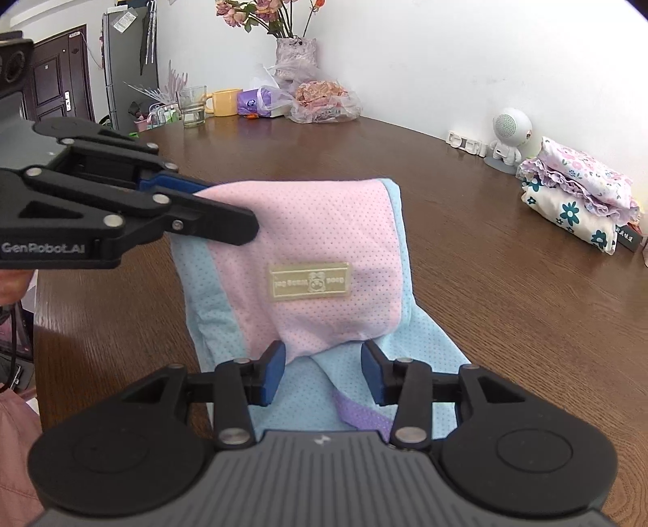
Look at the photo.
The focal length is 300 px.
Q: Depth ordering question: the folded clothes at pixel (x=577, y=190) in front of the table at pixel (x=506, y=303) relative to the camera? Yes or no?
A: no
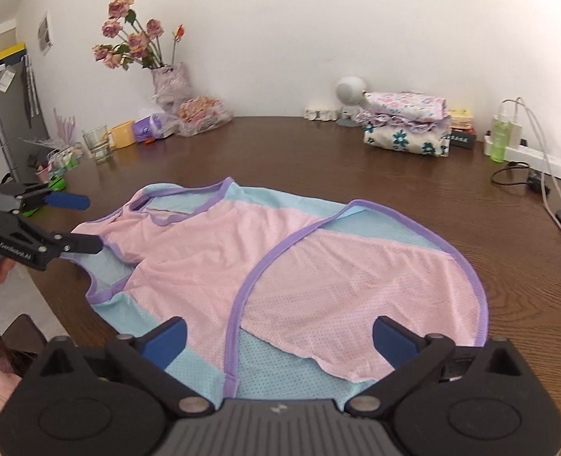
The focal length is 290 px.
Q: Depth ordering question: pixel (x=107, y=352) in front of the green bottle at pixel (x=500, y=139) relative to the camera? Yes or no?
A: yes
